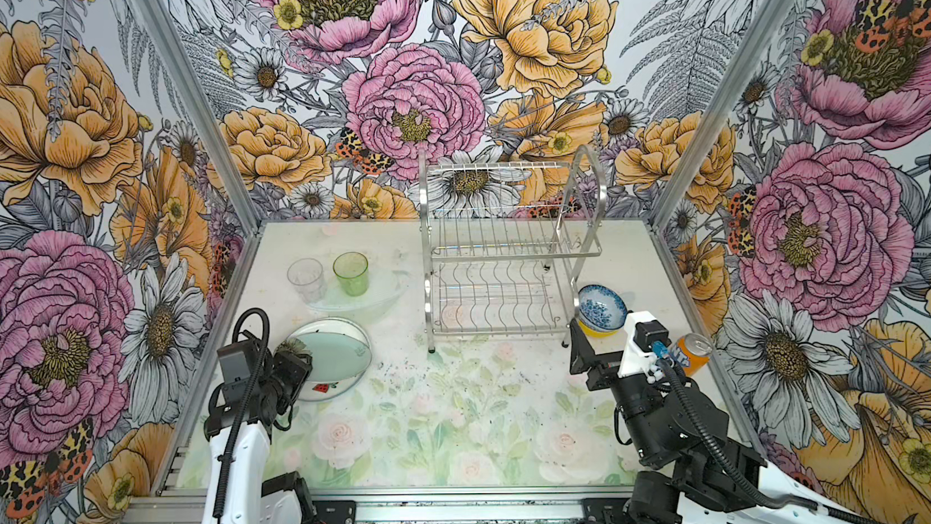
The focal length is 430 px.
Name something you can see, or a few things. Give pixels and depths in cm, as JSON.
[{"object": "blue white porcelain bowl", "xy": [600, 307], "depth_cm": 100.6}]
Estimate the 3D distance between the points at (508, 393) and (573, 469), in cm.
18.7
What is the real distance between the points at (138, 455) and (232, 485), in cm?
47.0
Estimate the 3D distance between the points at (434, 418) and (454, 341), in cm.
18.1
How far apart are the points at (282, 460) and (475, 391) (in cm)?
40.6
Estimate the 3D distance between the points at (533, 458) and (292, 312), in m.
0.64
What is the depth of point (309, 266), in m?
1.03
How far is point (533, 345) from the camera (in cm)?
99.1
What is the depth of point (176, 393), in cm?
92.1
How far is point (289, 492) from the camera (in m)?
0.65
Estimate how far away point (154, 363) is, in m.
0.85
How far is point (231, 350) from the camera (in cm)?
63.8
